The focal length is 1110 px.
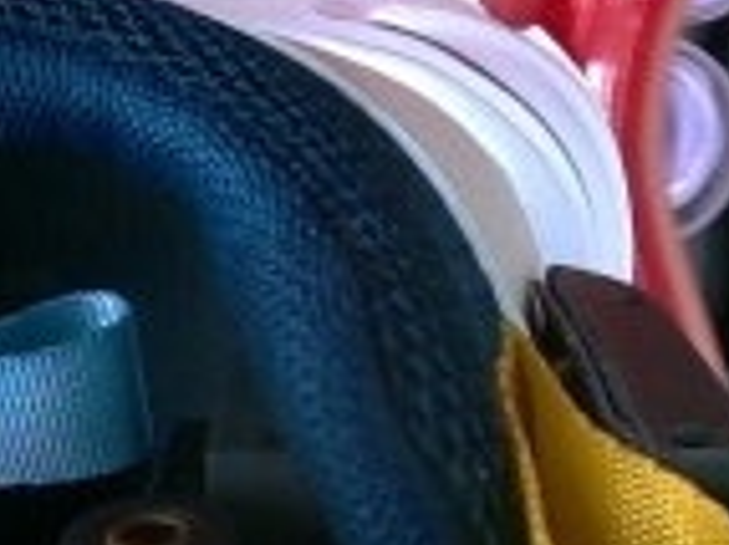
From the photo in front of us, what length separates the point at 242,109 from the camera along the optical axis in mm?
85

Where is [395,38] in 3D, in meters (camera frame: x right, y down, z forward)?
(0.004, -0.031, 0.146)

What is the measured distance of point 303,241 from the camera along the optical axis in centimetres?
8.2

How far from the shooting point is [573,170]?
15.7 cm

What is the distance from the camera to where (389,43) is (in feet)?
0.477

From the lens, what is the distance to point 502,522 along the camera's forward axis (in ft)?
0.255

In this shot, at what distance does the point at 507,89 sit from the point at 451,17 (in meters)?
0.012

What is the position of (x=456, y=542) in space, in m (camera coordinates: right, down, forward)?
(0.006, 0.018, 0.075)

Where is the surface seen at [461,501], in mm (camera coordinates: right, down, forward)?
(7, 16, 77)

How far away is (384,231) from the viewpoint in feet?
0.277

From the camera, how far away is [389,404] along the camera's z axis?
78 mm

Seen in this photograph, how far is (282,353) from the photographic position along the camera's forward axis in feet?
0.266

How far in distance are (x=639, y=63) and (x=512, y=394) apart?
0.090 m

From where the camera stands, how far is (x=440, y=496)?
0.249 ft
